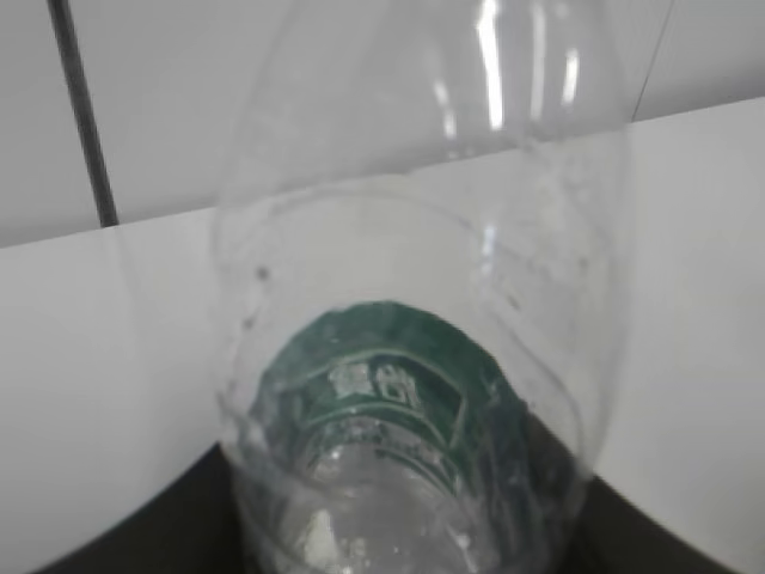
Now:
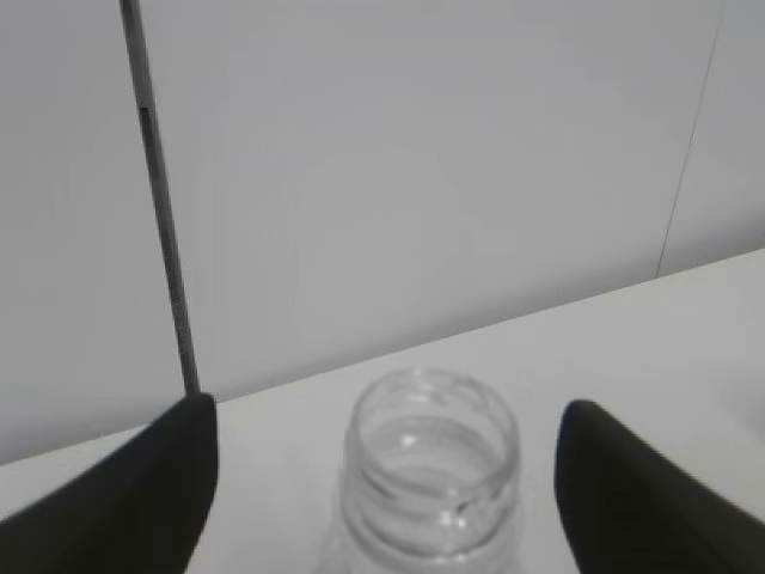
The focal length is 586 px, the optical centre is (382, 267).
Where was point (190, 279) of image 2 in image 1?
[96, 25]
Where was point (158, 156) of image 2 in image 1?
out of view
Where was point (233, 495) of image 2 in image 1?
[163, 293]
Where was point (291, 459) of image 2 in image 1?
[234, 260]
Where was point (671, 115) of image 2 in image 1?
out of view
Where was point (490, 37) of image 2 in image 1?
out of view
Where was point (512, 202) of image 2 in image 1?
out of view
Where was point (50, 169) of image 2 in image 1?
out of view
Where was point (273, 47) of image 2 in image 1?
out of view
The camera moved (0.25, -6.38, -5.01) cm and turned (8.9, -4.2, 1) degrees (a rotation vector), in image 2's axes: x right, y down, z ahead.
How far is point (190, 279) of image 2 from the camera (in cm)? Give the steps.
Same point in image 1: (96, 25)
Lens distortion: small
With the camera's turn undone = (96, 25) rotated by (-8.9, 4.2, -1) degrees = (157, 136)
Disparity in y = 136 - 279 = -143 px
Pixels from centre = 136 - 267 = -131 px
Depth = (focal length * move down - pixels from centre * move ahead) / disparity = (586 * (-6.38) - (-131) * (-5.01)) / (-143) = (-3738.68 - 656.31) / (-143) = -4394.99 / (-143) = 30.7 cm
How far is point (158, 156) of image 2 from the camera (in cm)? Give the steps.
Same point in image 1: out of view, so can't triangulate
Depth: about 27.6 cm
